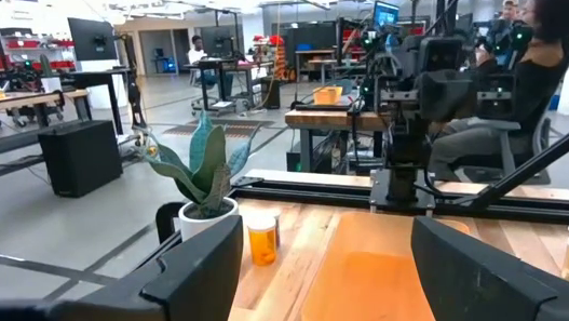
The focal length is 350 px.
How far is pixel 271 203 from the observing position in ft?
2.622

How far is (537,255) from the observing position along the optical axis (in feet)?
1.780

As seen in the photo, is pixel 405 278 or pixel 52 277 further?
pixel 52 277

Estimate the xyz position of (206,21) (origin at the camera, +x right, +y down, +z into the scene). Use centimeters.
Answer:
(-118.3, -213.1, 547.5)

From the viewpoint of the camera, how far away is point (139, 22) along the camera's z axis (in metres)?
5.588

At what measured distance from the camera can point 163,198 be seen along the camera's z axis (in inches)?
126.16

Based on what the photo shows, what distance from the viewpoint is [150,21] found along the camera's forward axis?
557.9 cm

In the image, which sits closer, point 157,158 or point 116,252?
point 157,158

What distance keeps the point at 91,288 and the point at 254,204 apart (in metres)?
1.702

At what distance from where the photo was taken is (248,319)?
453 millimetres

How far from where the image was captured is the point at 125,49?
187.98 inches

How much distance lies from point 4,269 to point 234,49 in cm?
416.4

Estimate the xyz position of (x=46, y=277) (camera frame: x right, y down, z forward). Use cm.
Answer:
(-142.8, 70.3, 213.7)

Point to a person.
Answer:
[539,72]

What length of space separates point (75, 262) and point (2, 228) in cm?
100.3

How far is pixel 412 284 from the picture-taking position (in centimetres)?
49.7

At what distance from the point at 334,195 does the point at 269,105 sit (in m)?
4.903

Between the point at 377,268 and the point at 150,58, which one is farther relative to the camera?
the point at 150,58
